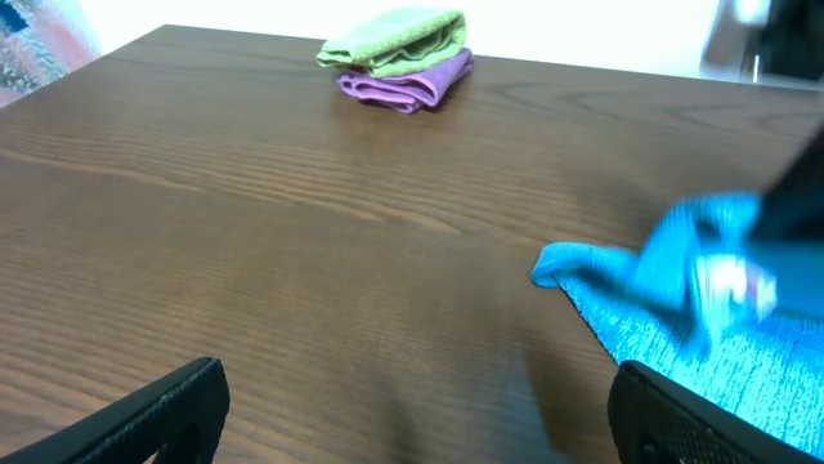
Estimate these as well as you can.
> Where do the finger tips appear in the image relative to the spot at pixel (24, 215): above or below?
below
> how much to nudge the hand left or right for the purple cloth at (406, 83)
0.010 meters to the left
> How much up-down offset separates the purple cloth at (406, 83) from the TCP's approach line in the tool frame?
0.020 meters up
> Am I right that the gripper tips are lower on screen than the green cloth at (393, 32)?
yes
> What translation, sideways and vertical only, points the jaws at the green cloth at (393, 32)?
0.023 meters to the left / 0.068 meters up
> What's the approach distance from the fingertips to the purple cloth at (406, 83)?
0.398 meters
